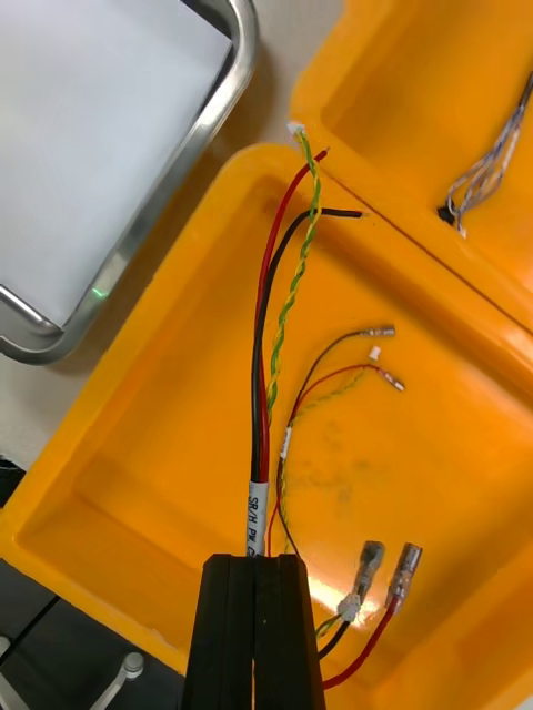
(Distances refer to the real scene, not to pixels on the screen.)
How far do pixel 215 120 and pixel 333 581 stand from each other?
13.29 inches

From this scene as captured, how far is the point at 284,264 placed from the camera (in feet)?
0.94

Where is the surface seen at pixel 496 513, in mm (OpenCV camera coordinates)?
(176, 116, 318)

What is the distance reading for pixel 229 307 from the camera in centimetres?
29.7

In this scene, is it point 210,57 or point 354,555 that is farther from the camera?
point 354,555

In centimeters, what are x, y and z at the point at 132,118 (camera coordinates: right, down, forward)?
(-7.7, -14.7, 27.0)

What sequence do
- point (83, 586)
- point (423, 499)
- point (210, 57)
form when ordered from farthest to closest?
point (423, 499) > point (83, 586) > point (210, 57)

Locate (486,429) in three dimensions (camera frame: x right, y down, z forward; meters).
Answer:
(0.160, 0.053, 0.303)

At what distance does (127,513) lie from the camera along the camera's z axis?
0.34 meters

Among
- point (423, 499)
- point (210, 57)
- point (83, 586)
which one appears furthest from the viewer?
point (423, 499)

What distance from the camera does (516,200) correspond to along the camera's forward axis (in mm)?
266

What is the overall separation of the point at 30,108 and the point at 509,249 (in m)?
0.31

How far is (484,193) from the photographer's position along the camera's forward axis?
26.6 centimetres

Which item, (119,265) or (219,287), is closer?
(119,265)

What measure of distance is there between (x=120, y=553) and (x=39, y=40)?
0.35 m

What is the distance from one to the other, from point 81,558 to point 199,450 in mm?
110

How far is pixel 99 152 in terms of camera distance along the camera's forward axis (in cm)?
27.7

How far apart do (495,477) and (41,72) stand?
0.40 metres

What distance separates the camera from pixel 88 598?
0.961 ft

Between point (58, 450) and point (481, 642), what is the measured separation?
1.053 ft

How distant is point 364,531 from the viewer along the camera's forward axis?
33.0 centimetres

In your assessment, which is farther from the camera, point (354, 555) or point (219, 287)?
point (354, 555)

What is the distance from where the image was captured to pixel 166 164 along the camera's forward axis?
0.28 metres
